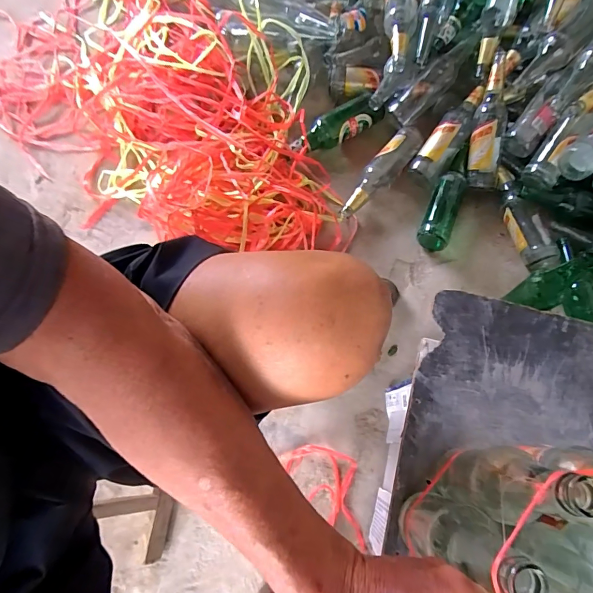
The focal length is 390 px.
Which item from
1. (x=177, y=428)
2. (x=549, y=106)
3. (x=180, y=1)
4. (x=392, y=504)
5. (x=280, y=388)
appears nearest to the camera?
(x=177, y=428)

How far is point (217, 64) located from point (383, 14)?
15.55 inches

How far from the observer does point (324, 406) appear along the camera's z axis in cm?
73.7

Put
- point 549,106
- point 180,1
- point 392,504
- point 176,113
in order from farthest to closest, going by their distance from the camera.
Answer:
point 180,1, point 176,113, point 549,106, point 392,504

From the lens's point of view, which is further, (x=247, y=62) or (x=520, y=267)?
(x=247, y=62)

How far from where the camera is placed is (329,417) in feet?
2.38

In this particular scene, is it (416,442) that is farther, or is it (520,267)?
(520,267)

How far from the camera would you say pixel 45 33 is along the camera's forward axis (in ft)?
3.85

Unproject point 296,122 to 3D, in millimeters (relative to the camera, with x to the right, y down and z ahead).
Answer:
(6, -389, 901)

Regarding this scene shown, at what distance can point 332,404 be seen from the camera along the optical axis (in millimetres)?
738

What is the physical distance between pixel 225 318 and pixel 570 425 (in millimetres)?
508

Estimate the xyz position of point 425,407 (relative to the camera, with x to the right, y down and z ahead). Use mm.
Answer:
(177, 152, 504)

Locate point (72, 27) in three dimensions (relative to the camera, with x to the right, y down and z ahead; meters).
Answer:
(-0.587, -0.712, 1.161)

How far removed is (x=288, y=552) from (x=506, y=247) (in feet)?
2.62

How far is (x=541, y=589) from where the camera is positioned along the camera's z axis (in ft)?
0.68

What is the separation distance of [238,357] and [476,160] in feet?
2.53

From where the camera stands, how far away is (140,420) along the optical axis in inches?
9.04

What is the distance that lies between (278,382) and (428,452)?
1.058 ft

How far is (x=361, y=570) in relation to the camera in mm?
257

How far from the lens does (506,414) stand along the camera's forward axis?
497 millimetres

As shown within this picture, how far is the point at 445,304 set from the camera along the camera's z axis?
567mm

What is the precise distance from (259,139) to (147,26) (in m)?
0.45

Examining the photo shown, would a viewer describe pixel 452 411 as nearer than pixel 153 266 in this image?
No
